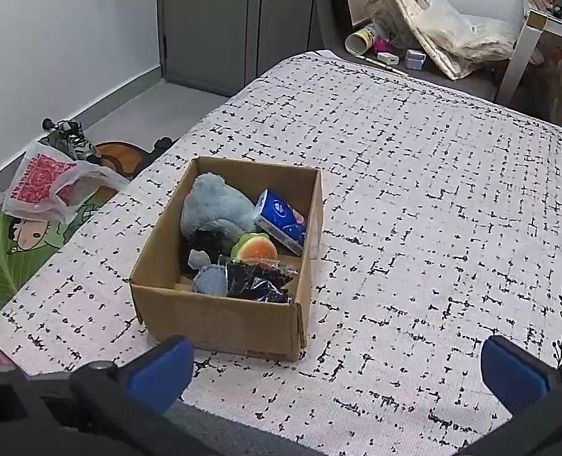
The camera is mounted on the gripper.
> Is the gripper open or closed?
The gripper is open.
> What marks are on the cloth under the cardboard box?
Broken, dark, grid-like lines
> Does the gap between the lens and the blue tissue pack at pixel x=282, y=222 exceed 79 cm? Yes or no?
no
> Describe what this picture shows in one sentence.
An open cardboard box holding a fluffy grey-blue item, a blue packet and other small things sits on a white patterned cloth, with a gripper's blue-padded fingers at the bottom of the view.
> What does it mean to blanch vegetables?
Boil briefly, then cool in ice water
